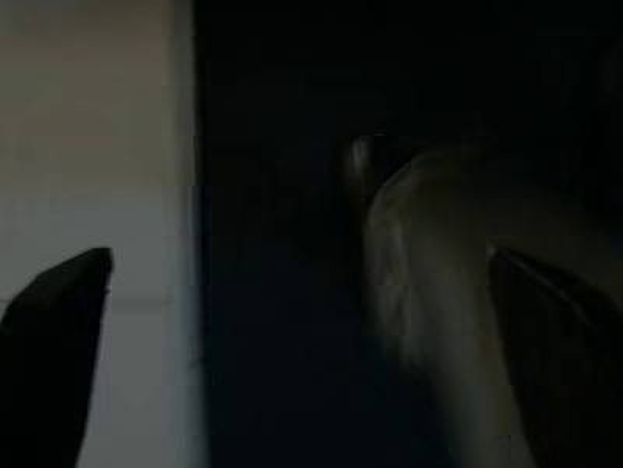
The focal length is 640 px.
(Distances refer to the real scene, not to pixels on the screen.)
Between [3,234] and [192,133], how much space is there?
0.765ft

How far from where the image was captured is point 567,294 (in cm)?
9.3

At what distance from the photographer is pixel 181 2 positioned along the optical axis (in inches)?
22.71

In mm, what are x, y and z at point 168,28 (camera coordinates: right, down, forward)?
(-134, -193, 584)

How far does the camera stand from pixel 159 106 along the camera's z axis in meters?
0.606

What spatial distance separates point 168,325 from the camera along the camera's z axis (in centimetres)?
67.1

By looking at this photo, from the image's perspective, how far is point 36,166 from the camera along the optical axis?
626mm

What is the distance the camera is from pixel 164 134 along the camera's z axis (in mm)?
614

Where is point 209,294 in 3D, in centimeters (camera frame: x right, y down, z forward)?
(-10.6, 6.2, 65.9)

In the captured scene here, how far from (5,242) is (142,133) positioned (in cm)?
19.5

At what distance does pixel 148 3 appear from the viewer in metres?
0.578

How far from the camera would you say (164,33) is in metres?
0.585

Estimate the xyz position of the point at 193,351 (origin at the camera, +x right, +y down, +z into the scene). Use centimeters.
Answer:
(-12.6, 12.6, 68.0)

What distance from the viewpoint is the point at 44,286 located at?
0.091 m
